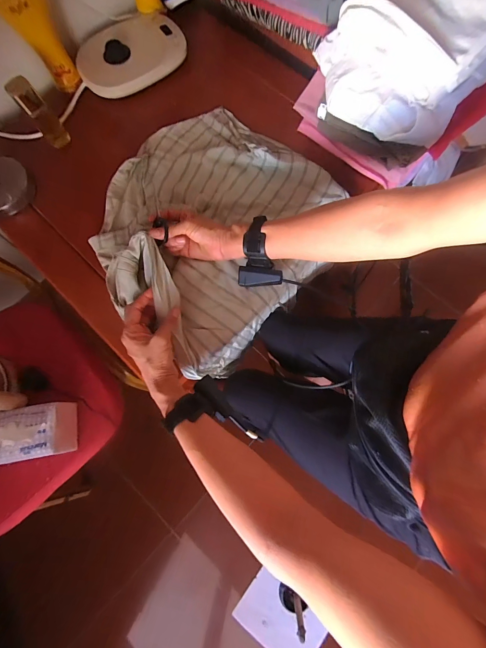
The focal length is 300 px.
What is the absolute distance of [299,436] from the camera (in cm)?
51.8

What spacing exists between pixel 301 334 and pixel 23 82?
0.648m

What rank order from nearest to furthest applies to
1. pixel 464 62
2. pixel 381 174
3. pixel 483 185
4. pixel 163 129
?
pixel 483 185
pixel 464 62
pixel 381 174
pixel 163 129

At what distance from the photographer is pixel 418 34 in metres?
0.360

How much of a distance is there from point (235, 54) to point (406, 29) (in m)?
0.384

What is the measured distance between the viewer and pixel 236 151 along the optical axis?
55.1 cm

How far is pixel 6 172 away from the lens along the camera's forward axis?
56.0 centimetres

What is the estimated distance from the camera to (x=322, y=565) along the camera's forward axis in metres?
0.239

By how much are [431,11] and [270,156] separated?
0.908 ft

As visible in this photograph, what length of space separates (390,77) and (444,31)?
0.234 ft

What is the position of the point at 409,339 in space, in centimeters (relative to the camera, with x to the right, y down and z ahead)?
(24.3, 2.2, 42.5)

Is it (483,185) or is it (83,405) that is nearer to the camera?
(483,185)

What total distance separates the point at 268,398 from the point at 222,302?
197mm

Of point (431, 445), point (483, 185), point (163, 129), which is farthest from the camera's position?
point (163, 129)

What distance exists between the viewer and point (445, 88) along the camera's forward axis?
39.2cm

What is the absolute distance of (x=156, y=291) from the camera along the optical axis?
1.543 feet

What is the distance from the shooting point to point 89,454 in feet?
2.067

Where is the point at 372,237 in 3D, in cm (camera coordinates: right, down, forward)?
(15.3, -10.2, 34.3)

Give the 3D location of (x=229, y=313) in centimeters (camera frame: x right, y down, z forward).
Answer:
(-2.1, -1.9, 50.5)

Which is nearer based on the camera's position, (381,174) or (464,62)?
(464,62)

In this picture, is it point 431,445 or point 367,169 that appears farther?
point 367,169

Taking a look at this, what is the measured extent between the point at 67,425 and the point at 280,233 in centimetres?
51.9

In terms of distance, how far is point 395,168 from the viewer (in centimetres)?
49.7
